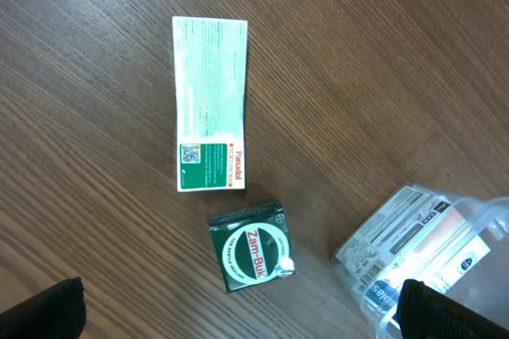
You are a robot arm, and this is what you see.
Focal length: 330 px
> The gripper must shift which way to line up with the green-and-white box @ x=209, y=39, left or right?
left
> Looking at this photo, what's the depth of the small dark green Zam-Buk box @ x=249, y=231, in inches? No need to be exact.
10
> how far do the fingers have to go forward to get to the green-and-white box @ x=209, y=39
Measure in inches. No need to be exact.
7
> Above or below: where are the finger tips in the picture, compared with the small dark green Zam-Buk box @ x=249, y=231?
below
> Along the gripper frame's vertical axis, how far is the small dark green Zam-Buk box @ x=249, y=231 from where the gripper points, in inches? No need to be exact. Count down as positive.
3
